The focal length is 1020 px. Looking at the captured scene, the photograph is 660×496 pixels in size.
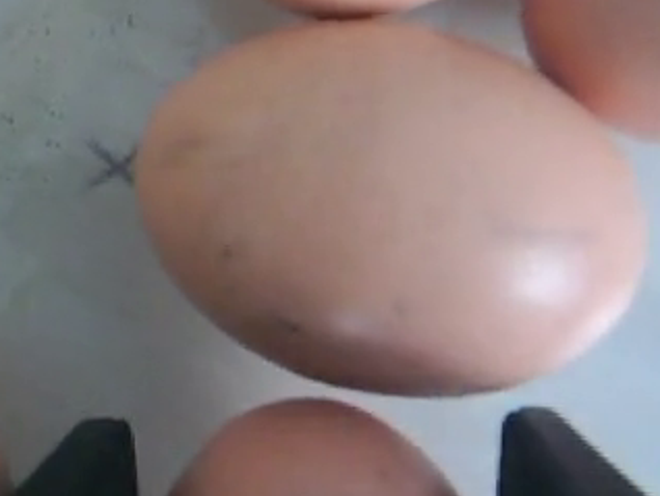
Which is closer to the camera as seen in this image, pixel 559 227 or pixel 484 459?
pixel 559 227

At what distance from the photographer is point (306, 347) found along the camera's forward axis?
0.366 feet

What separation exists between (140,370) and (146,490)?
17mm

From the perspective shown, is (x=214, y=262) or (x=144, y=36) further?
(x=144, y=36)

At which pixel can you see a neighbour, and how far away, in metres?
(389, 208), 0.105 metres

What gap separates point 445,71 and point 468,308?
25 millimetres

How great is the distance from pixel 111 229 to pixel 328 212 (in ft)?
0.16

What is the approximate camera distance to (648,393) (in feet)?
0.51

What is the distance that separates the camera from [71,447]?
10.7 cm

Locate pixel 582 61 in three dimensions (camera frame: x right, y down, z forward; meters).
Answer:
(0.029, -0.022, 0.120)

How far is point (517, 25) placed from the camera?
14.8cm

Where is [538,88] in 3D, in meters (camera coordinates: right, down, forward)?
(0.023, -0.017, 0.111)

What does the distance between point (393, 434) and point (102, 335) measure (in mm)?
49

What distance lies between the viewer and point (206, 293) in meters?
0.12

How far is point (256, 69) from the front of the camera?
0.370ft

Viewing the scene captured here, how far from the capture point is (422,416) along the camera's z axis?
15.1 cm

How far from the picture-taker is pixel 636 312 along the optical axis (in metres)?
0.15

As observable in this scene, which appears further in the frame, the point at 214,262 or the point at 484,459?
the point at 484,459
